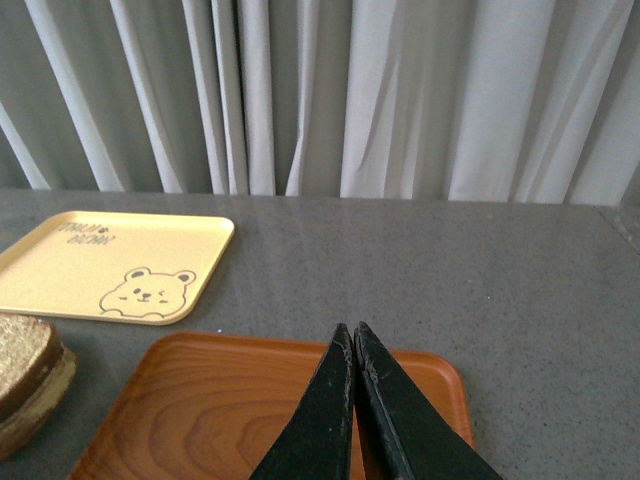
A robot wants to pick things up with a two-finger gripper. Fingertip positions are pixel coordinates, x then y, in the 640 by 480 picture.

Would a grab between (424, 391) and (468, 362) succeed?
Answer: Yes

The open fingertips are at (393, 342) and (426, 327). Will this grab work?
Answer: No

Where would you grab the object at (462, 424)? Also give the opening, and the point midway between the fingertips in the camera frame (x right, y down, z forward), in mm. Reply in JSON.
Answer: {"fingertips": [[435, 390], [465, 374]], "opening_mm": 37, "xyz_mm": [122, 129, 370]}

